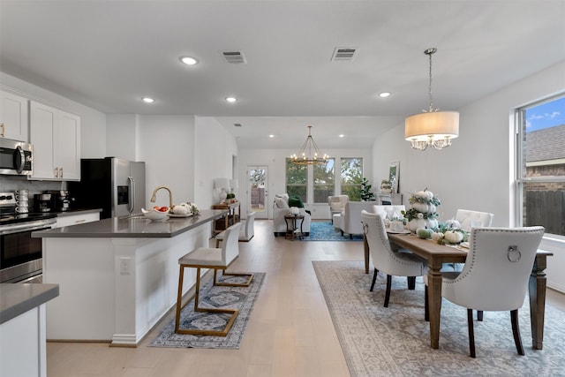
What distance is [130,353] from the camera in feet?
6.66

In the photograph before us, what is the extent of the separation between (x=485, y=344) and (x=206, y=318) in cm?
240

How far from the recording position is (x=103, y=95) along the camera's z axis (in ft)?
13.5

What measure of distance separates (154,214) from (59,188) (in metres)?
2.65

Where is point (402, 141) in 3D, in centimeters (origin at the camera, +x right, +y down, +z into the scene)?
(326, -128, 731)

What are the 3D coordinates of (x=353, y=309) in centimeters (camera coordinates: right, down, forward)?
(74, 125, 277)

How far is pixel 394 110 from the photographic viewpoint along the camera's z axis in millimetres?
4902

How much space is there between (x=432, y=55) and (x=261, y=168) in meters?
8.13

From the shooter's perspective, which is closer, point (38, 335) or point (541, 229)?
point (38, 335)

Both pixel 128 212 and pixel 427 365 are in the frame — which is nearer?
pixel 427 365

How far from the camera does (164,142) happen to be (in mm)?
5375

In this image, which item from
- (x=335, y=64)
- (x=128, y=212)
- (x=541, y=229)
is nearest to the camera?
(x=541, y=229)

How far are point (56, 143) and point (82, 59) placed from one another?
1.52 meters

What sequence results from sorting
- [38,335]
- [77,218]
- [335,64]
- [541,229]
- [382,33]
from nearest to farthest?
[38,335] < [541,229] < [382,33] < [335,64] < [77,218]

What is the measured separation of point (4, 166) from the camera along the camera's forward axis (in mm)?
3039

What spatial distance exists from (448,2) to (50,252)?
3.65 m

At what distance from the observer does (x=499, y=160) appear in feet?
13.2

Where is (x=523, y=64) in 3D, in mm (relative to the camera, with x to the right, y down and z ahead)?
(2794, -1435, 3113)

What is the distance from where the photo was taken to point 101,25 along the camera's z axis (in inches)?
91.0

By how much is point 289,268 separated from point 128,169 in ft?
10.9

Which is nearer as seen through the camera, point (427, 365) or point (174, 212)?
point (427, 365)

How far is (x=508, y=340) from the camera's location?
2.21 m

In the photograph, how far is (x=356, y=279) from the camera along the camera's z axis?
365 centimetres
